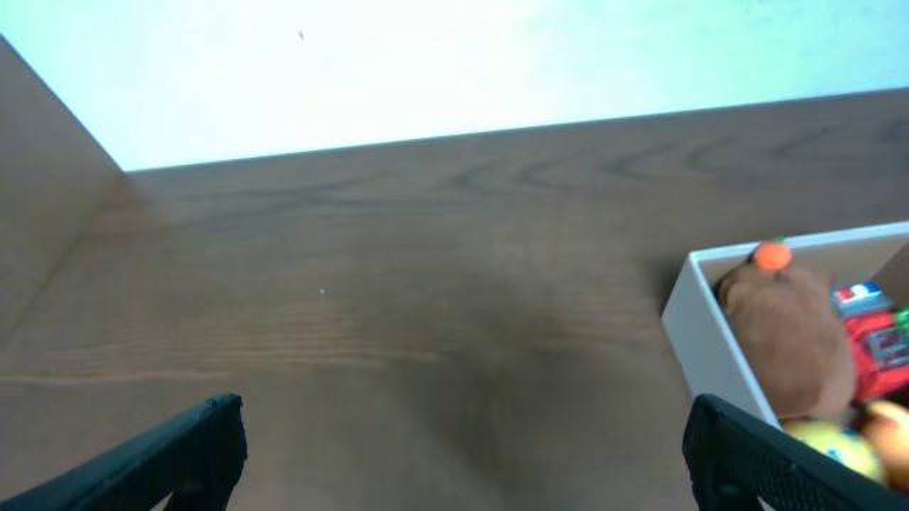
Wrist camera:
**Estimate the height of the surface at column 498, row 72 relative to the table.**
84 mm

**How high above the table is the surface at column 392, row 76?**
96 mm

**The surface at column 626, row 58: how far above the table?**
84 mm

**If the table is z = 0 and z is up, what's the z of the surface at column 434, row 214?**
0 mm

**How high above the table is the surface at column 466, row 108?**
38 mm

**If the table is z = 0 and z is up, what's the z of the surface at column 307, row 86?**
96 mm

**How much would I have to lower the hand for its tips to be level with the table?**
303 mm

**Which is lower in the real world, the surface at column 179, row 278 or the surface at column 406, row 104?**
The surface at column 179, row 278

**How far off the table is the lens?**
398 mm

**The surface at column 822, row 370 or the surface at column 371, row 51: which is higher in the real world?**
The surface at column 371, row 51

